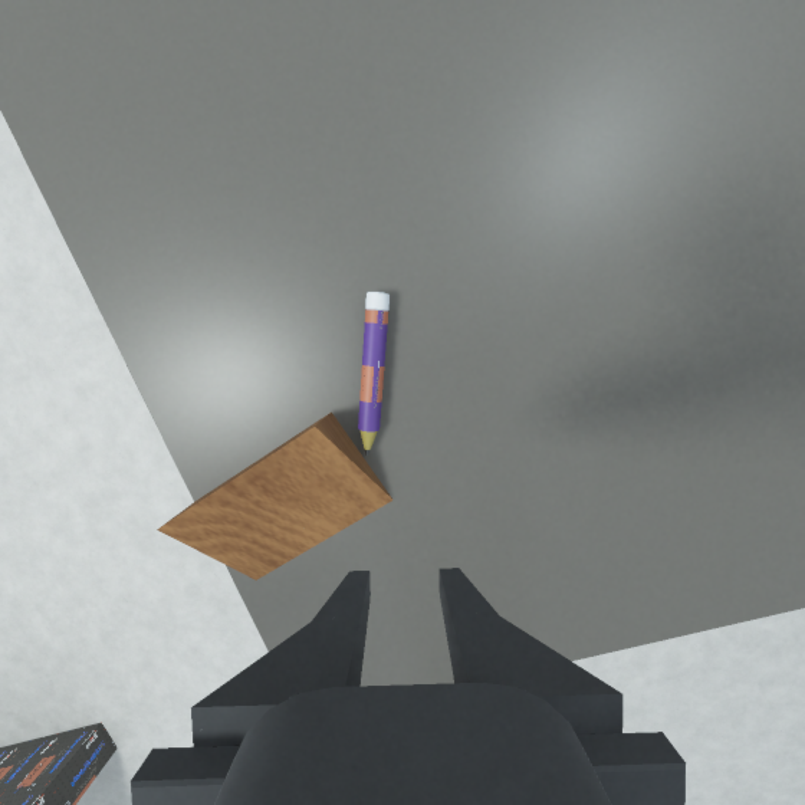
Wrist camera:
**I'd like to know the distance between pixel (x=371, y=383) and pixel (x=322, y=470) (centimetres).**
6.9

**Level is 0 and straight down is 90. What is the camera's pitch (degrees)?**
78

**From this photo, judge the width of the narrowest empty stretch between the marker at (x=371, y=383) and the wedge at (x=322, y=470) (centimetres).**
0.5

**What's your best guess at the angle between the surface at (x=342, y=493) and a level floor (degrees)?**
26

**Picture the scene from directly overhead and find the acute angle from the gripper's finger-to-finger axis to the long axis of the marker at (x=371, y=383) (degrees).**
84

